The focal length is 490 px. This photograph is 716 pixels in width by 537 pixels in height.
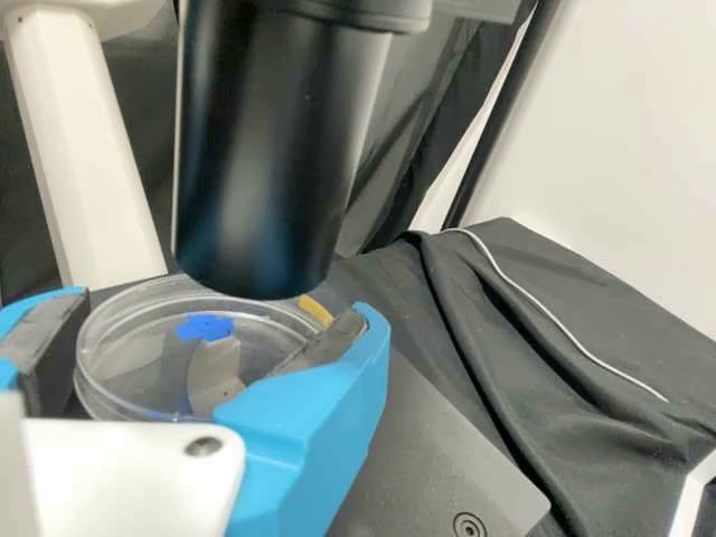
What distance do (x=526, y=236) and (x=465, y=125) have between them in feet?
0.76

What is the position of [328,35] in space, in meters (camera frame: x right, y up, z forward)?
(-0.007, 0.046, 0.096)

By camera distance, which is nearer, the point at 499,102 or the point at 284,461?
the point at 284,461

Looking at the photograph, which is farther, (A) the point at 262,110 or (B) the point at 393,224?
(B) the point at 393,224

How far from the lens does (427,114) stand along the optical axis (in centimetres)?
88.6

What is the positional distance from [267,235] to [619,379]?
55.2 centimetres

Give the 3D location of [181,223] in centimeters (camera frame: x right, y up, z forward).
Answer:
(-4.6, 1.1, 12.4)

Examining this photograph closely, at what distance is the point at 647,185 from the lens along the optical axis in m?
0.73

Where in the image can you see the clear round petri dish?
[99, 380]

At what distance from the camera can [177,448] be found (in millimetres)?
65

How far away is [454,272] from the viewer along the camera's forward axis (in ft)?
2.19

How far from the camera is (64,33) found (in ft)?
0.81

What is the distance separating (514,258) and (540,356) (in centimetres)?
21.0

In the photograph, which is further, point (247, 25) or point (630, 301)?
point (630, 301)

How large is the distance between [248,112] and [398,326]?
1.544 ft

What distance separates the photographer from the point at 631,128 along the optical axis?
726mm

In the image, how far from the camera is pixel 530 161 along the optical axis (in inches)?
33.04

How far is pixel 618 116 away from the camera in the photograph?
734mm
